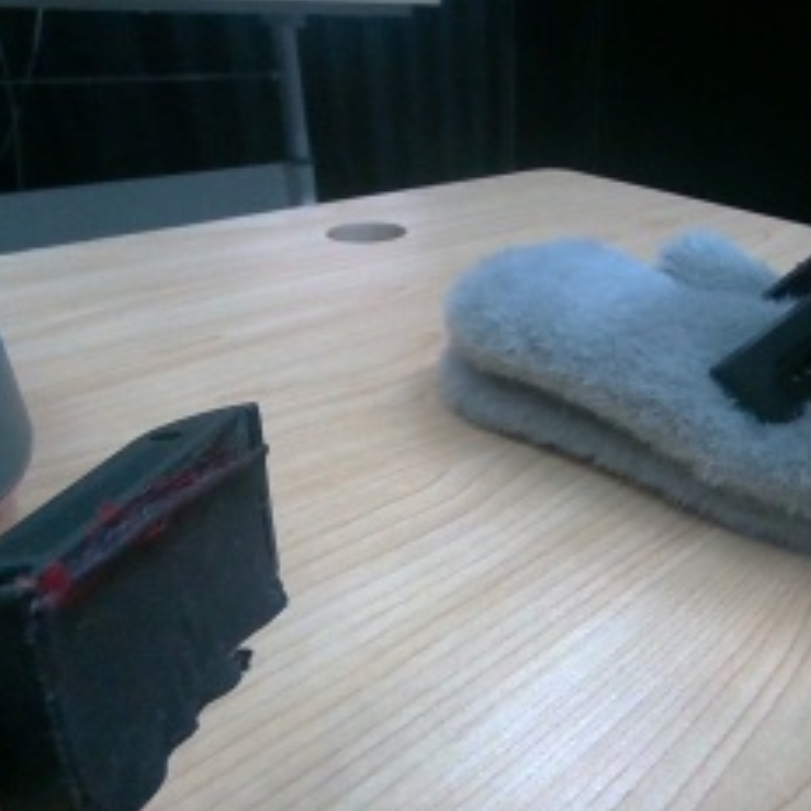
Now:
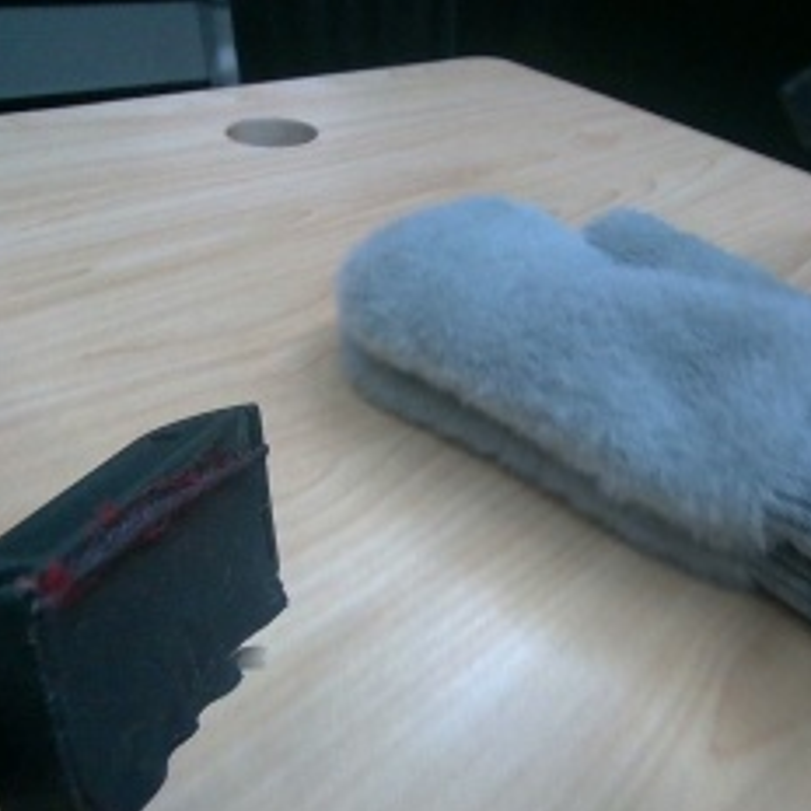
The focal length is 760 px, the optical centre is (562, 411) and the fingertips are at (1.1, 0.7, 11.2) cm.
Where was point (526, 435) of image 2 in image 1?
[625, 427]
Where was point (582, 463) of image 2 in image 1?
[680, 448]
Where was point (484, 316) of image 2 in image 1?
[591, 319]
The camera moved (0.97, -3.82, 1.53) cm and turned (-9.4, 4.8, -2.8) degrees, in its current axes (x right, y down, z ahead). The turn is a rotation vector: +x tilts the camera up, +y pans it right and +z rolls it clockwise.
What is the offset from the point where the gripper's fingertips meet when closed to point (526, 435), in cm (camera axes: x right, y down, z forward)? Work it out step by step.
In image 1: (625, 427)
Lens distortion: small
Without the rotation = (625, 427) rotated by (9.4, -4.8, 2.8) degrees = (564, 303)
Parallax in y = 303 - 435 = -132 px
Pixels from centre = 303 - 411 = -108 px
Depth = (focal length × move down - pixels from centre × move ahead) / parallax = (760 × (-3.82) - (-108) × 1.53) / (-132) = (-2903.2 - (-165.24)) / (-132) = -2737.96 / (-132) = 20.7 cm
Right of the camera = (x - centre x) × depth / focal length = (526 - 562) × 20.7 / 760 = -1.0 cm
Down from the camera = (y - centre y) × depth / focal length = (435 - 411) × 20.7 / 760 = 0.7 cm
From the fingertips = (right, down, depth) - fingertips = (-1.0, 0.7, 20.7) - (1.1, 0.7, 11.2) = (-2.1, 0.0, 9.5) cm
Between the fingers? no
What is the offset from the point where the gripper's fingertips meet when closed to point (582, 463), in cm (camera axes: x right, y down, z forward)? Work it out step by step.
In image 1: (680, 448)
Lens distortion: small
Without the rotation = (680, 448) rotated by (9.4, -4.8, 2.8) degrees = (617, 327)
Parallax in y = 327 - 463 = -136 px
Pixels from centre = 327 - 411 = -84 px
Depth = (focal length × move down - pixels from centre × move ahead) / parallax = (760 × (-3.82) - (-84) × 1.53) / (-136) = (-2903.2 - (-128.52)) / (-136) = -2774.68 / (-136) = 20.4 cm
Right of the camera = (x - centre x) × depth / focal length = (582 - 562) × 20.4 / 760 = 0.5 cm
Down from the camera = (y - centre y) × depth / focal length = (463 - 411) × 20.4 / 760 = 1.4 cm
From the fingertips = (right, down, depth) - fingertips = (0.5, 1.4, 20.4) - (1.1, 0.7, 11.2) = (-0.6, 0.7, 9.2) cm
Between the fingers? no
